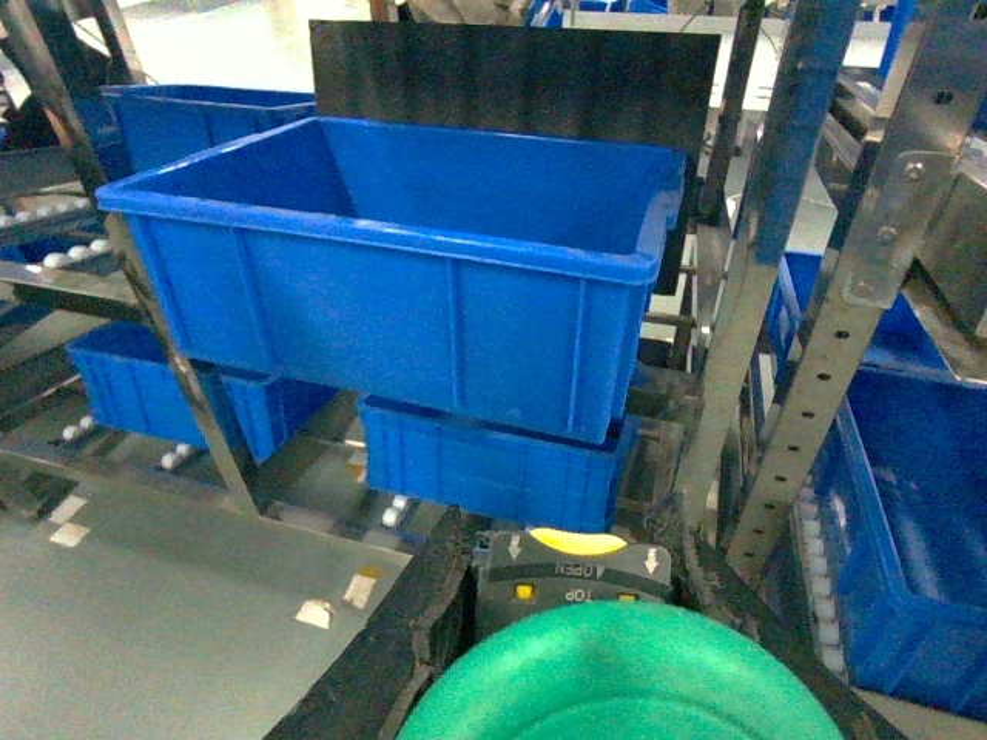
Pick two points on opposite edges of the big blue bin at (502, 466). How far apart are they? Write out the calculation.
Physical span ≈ 38.3 cm
Edge pixels: (368, 457), (621, 475)
Span in the image = √((621 − 368)² + (475 − 457)²) = 254 px
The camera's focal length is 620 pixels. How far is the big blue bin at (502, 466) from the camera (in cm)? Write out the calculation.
Distance = focal length × physical span ÷ span in the image = 620 × 38.3 ÷ 254 = 93.5 cm
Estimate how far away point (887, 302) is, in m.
0.499
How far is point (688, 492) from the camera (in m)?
0.676
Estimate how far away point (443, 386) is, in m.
0.508
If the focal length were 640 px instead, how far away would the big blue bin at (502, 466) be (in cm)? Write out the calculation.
Distance = focal length × physical span ÷ span in the image = 640 × 38.3 ÷ 254 = 96.5 cm
